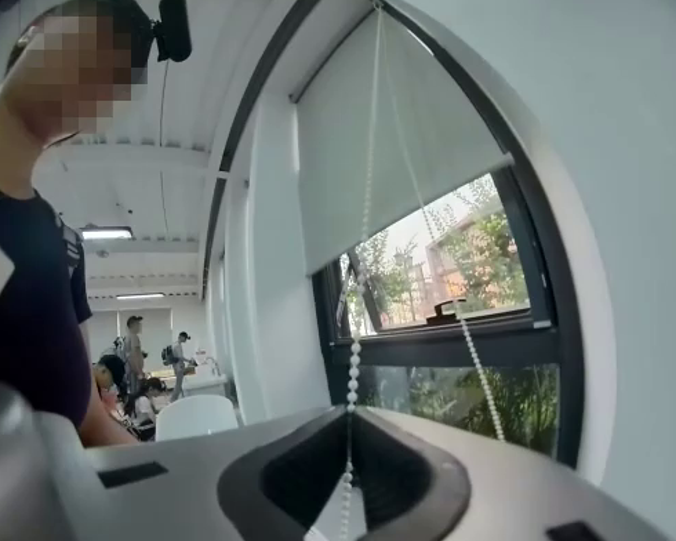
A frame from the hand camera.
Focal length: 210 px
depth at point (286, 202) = 36.0 inches
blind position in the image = (393, 141)
